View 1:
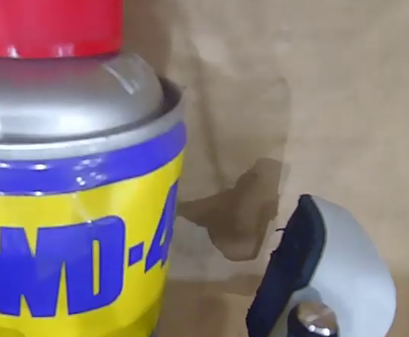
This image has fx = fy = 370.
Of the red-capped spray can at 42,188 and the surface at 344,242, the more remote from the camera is the surface at 344,242.
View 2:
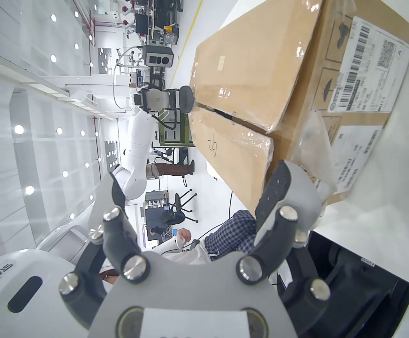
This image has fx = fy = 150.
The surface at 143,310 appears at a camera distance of 4.5 cm.
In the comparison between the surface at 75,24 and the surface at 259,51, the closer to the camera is the surface at 259,51.
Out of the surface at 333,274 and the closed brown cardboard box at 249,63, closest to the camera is the closed brown cardboard box at 249,63.
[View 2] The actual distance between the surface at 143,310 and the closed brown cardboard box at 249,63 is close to 20.6 cm.
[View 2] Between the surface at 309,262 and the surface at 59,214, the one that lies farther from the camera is the surface at 59,214.
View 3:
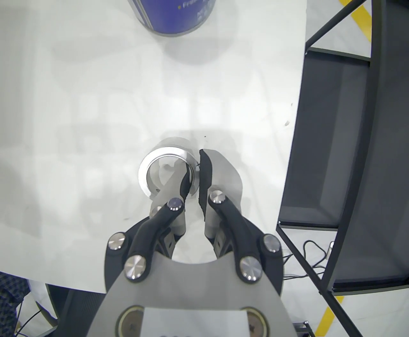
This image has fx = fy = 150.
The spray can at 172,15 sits 9.0 cm from the camera.
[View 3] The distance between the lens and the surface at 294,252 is 54.7 cm.
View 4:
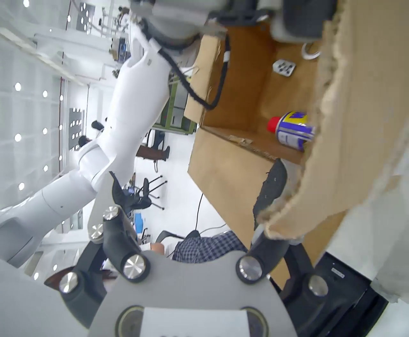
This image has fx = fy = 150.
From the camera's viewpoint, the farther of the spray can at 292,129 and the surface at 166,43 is the spray can at 292,129.
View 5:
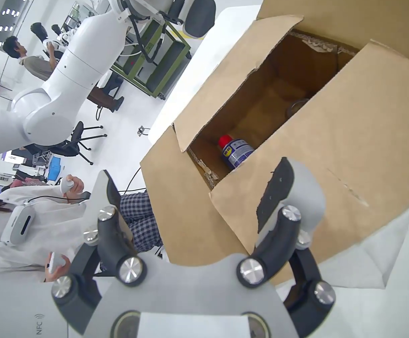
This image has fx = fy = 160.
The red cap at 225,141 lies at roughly 34.9 cm from the camera.
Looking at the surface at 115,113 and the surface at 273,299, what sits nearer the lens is the surface at 273,299.
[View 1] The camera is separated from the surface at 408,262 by 15.3 cm.
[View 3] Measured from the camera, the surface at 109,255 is 6.6 cm away.
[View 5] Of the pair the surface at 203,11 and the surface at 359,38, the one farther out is the surface at 203,11.
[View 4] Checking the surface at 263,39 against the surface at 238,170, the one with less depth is the surface at 238,170.
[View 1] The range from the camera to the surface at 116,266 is 6.5 cm.
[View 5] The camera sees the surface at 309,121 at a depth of 16.7 cm.
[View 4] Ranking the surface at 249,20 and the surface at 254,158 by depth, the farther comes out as the surface at 254,158.
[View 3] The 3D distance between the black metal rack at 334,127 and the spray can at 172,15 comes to 81.2 cm.
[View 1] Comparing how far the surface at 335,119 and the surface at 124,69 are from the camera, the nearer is the surface at 124,69.
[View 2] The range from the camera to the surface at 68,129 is 495.4 cm.
